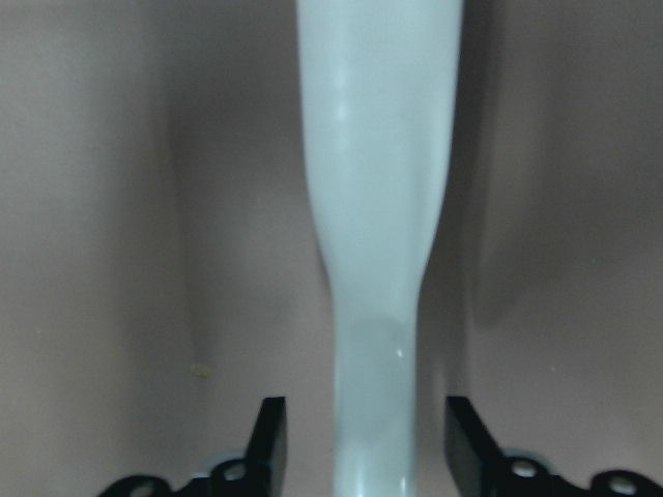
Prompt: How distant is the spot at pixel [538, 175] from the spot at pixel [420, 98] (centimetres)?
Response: Approx. 8cm

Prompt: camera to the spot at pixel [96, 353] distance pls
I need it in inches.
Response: Approx. 8in

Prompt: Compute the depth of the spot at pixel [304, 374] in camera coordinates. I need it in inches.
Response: Approx. 8in

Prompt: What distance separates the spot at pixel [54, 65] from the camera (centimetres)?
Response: Approx. 17cm

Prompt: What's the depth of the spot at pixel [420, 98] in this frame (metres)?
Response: Approx. 0.12m

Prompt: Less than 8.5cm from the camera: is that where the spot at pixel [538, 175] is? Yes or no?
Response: No

